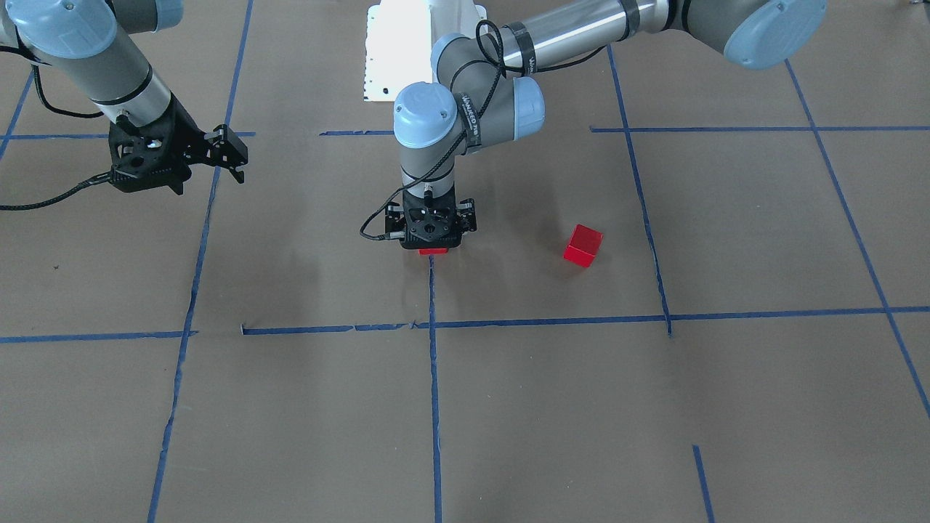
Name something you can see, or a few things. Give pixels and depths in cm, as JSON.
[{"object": "red block tilted", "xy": [582, 249], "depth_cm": 84.9}]
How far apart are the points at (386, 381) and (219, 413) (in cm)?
25.6
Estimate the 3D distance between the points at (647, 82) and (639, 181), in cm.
26.0
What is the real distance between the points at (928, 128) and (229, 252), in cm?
143.6
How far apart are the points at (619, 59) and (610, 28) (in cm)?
39.4
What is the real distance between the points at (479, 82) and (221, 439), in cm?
63.7
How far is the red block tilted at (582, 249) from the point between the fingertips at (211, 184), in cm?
59.4
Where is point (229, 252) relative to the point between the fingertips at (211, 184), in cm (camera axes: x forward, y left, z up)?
12.3, 3.2, -9.8
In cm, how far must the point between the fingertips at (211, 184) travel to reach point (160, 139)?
17.0
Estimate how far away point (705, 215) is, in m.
0.947
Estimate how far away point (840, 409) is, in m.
0.808
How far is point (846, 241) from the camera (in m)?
0.935
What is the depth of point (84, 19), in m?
0.474
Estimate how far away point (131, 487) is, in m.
0.720
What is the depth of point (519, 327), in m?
0.840
